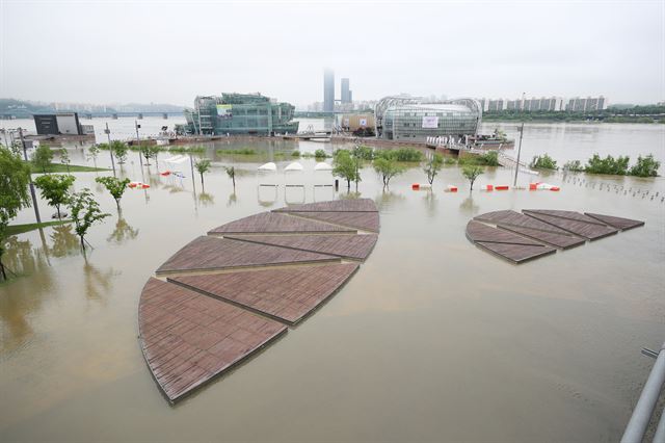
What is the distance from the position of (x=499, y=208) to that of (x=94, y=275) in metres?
26.7

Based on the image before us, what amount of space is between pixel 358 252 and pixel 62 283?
13478mm

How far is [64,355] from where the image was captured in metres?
11.5

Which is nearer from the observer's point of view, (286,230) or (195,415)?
(195,415)

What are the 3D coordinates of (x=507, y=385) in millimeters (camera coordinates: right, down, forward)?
(4947, 4624, 10430)

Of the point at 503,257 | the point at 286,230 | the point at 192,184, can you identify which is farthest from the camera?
the point at 192,184

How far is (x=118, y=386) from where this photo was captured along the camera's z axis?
10.2 m

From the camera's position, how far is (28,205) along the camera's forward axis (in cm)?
2212

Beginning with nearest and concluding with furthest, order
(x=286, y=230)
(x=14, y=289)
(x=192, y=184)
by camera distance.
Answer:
1. (x=14, y=289)
2. (x=286, y=230)
3. (x=192, y=184)

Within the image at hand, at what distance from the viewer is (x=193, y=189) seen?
111 ft

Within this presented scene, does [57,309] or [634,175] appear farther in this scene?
[634,175]

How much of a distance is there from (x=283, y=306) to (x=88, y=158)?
5623cm

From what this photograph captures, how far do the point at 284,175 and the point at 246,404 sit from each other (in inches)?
1306

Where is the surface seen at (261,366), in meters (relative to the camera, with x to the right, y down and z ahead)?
(-2.14, 4.36, 11.09)

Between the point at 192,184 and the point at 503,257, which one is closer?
the point at 503,257

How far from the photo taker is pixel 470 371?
10.9 m

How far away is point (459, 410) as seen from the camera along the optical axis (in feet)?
31.4

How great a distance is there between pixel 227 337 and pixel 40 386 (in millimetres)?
5096

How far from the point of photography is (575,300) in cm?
1498

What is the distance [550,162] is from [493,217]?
1070 inches

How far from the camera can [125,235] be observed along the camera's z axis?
859 inches

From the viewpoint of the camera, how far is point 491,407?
9672 mm

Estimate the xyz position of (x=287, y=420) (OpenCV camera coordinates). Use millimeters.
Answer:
(-1128, 4965, 9211)
